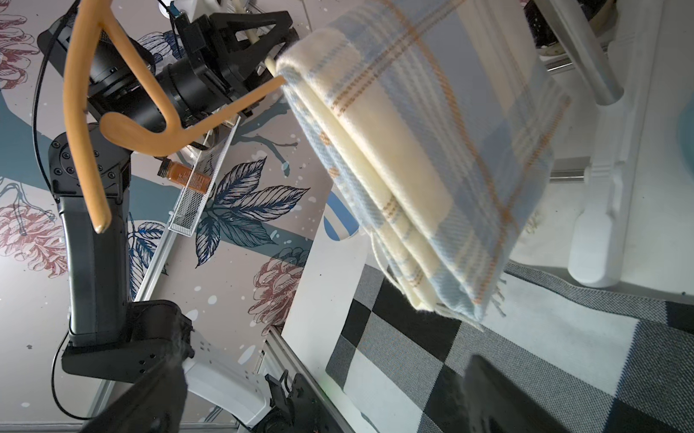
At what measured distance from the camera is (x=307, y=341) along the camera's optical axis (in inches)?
28.03

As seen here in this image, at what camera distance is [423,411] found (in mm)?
444

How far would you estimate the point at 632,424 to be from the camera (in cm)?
29.7

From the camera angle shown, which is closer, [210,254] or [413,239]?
[413,239]

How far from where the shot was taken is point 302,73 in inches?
6.63

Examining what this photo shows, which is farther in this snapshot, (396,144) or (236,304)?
(236,304)

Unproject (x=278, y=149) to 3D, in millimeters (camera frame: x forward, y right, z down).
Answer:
(825, -204, -185)

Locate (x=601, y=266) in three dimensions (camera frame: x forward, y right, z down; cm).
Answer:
(32.2, 26.0, 4.8)

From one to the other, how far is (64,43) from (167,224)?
0.49 meters

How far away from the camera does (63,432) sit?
1.980ft

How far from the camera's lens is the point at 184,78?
0.28 m

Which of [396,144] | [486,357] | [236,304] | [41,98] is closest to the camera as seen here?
[396,144]

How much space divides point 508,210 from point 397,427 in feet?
1.27

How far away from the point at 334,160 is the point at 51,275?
2.469 ft

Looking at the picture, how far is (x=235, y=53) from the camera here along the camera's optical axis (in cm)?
27.1

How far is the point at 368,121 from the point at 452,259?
10.3cm

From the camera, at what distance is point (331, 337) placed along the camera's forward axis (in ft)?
2.15
